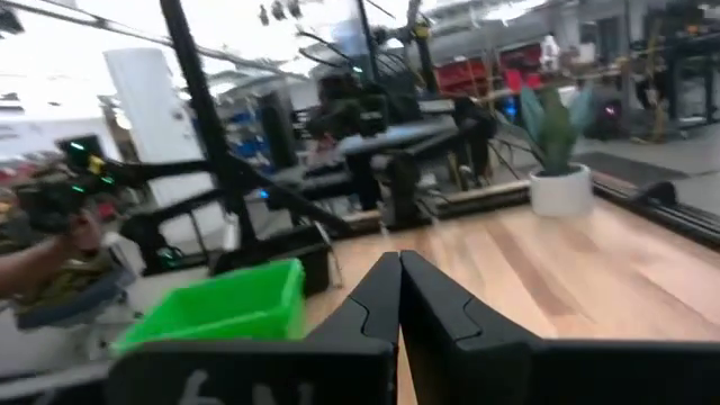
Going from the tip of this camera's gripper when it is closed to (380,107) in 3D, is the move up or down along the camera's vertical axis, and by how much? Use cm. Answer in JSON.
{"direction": "up", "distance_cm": 18.1}

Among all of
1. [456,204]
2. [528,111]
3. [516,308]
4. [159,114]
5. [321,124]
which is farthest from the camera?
[159,114]

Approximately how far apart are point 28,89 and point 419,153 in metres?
3.897

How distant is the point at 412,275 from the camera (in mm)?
87

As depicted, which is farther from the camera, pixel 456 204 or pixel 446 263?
pixel 456 204

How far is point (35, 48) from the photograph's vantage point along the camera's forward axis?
3.031 m

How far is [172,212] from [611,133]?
3892 mm

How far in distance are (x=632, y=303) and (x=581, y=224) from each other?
22.7 centimetres

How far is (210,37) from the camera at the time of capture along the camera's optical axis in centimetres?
313.6

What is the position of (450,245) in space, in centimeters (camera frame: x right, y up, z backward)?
(13.9, -6.9, -60.6)

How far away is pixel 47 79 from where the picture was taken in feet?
10.366

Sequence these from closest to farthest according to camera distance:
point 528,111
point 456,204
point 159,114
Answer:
point 528,111 < point 456,204 < point 159,114

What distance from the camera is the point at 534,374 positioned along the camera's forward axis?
0.119ft

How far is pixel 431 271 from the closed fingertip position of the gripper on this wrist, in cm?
2.1

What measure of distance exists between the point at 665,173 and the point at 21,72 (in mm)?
4949

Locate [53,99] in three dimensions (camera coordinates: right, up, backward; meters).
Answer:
(-2.791, 0.932, -3.197)

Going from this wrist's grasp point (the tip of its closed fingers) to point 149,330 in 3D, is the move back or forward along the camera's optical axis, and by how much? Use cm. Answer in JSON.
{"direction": "forward", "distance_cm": 25.3}

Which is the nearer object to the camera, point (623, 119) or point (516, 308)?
point (516, 308)

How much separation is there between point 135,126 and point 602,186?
330.6 cm

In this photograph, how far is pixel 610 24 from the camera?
3.208 metres

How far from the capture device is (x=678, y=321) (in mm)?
331

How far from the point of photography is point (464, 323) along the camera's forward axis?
0.064m

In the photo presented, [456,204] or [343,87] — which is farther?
[456,204]

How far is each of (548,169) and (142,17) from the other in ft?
12.988

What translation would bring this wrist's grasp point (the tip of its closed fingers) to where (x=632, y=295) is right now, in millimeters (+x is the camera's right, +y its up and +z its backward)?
(270, -78, -272)

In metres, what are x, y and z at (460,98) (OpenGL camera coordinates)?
(0.217, 0.245, -0.841)

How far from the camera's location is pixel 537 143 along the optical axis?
2.187 ft
